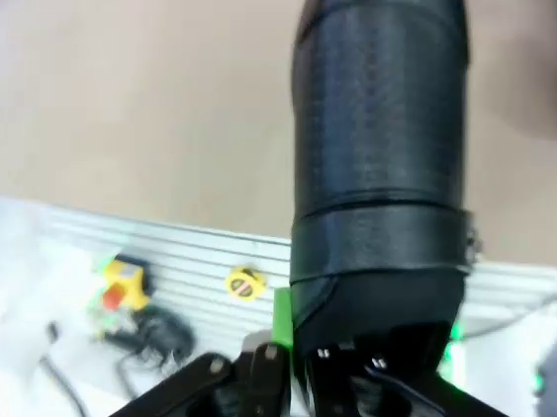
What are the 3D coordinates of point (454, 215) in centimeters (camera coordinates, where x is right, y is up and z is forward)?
(5.3, -0.2, 10.0)

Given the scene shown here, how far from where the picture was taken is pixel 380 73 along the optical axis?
10.3 centimetres

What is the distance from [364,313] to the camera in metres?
0.098

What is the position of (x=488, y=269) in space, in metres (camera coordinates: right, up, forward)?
(0.305, -0.089, 0.459)

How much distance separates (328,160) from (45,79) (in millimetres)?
397

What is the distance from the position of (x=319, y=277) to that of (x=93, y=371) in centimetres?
106.0

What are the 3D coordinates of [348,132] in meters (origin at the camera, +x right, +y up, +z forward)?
(0.021, 0.023, 0.104)

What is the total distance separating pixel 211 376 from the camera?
94 millimetres

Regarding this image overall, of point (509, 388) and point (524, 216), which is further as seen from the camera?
point (509, 388)

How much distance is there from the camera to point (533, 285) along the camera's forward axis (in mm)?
446

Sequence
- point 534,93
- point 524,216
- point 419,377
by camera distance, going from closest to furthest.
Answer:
1. point 419,377
2. point 534,93
3. point 524,216

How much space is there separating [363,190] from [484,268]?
1.512 feet

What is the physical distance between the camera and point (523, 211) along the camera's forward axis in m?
0.276

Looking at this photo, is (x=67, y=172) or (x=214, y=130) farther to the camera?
(x=67, y=172)

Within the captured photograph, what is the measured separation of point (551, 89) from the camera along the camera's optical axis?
221 millimetres

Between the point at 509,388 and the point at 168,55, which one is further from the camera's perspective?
the point at 509,388

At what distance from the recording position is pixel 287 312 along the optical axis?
0.405ft

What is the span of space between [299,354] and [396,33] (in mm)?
107

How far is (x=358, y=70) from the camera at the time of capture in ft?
0.342

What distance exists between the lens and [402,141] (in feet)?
0.330

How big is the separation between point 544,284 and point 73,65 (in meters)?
0.698

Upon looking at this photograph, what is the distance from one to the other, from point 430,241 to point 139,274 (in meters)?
0.607

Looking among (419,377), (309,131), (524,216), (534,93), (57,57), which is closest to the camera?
(419,377)
